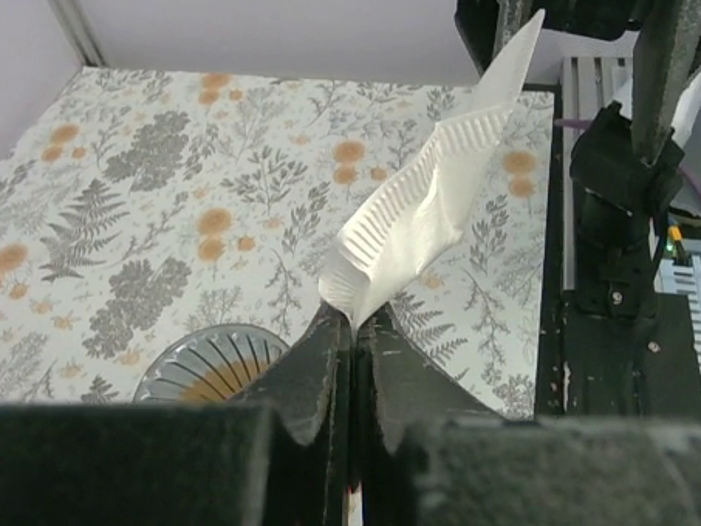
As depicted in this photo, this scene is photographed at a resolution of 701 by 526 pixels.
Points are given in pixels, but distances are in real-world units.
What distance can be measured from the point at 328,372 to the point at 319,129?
2.310 feet

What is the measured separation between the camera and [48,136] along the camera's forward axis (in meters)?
0.830

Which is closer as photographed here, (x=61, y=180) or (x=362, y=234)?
(x=362, y=234)

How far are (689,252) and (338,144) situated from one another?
16.05 inches

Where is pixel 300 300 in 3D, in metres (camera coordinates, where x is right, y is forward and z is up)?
(-0.050, 0.614, -0.037)

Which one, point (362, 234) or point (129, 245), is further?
point (129, 245)

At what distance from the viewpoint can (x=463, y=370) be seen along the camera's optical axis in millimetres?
546

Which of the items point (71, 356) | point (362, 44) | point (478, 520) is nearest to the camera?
point (478, 520)

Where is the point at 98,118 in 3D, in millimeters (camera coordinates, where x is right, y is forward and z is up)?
(-354, 842, 203)

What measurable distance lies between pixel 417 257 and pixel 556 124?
641mm

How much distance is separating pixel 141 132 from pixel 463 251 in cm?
47.0

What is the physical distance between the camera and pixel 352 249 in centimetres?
11.0

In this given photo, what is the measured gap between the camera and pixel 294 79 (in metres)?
0.842

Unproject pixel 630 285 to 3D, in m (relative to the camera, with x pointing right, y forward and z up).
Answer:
(0.260, 0.559, -0.021)

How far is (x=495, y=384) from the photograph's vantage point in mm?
535

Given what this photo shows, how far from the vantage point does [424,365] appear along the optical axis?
9.7cm

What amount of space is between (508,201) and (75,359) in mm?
474

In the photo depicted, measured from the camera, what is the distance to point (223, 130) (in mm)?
792

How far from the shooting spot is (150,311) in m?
0.629

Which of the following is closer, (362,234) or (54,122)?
(362,234)

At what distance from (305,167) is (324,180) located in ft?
0.111

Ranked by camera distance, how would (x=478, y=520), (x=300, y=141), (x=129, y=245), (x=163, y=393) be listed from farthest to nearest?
(x=300, y=141) > (x=129, y=245) > (x=163, y=393) > (x=478, y=520)

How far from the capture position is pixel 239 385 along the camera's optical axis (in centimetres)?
43.7
